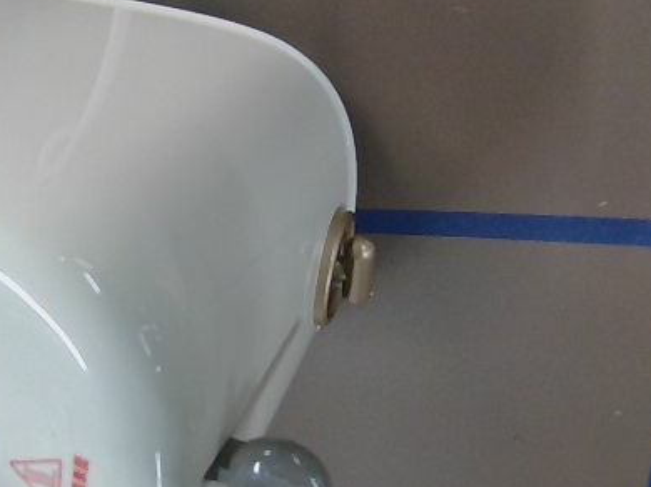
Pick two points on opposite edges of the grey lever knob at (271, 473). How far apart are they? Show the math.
Real span ≈ 2.5 cm
Endpoints: (219, 473), (328, 473)
Span in the image = 328 − 219 = 109 px
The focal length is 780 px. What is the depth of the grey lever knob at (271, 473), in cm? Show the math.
Distance = focal length × real span / span in the image = 780 × 2.5 / 109 = 17.9 cm
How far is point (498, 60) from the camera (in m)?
0.252
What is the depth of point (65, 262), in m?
0.149
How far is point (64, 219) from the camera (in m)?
0.154
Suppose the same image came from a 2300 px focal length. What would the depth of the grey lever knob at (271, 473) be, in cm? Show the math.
Distance = focal length × real span / span in the image = 2300 × 2.5 / 109 = 52.8 cm
